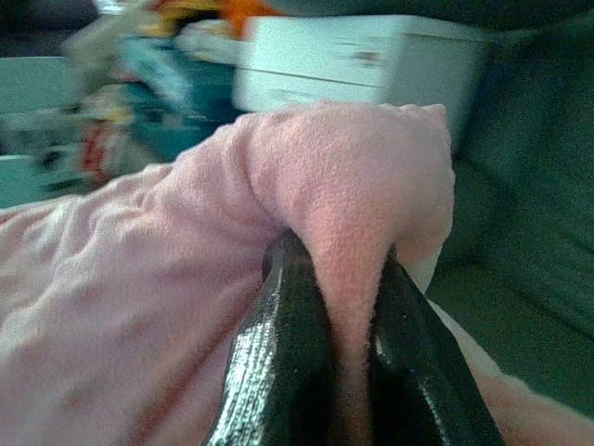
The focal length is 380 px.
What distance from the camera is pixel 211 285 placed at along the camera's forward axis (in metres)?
0.101

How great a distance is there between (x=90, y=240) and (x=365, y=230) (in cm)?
9.4

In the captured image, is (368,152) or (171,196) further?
(171,196)

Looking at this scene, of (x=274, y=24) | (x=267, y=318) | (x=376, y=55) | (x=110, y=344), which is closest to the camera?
(x=267, y=318)

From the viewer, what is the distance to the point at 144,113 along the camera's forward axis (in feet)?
3.443

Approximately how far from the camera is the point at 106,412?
0.268 feet

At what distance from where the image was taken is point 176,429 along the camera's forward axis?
7.8cm

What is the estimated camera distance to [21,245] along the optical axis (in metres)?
0.151

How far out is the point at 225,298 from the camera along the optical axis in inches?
3.89

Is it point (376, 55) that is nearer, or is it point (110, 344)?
point (110, 344)

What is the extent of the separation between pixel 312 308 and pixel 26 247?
0.141 m

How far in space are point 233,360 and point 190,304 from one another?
4.1 centimetres

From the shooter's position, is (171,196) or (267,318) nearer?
(267,318)

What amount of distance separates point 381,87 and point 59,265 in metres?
0.578

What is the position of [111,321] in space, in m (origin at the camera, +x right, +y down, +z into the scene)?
(-0.046, 0.026, 0.093)

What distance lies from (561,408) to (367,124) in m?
0.074

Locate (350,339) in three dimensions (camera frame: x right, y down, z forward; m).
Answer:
(0.009, 0.021, 0.064)

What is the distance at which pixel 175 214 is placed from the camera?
0.109 meters

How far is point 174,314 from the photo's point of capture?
9.6cm

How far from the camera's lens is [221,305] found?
3.85 inches

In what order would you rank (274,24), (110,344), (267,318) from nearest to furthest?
(267,318) < (110,344) < (274,24)

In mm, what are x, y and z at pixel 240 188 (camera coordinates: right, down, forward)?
(-15, -8, 100)

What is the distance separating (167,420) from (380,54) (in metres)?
0.616
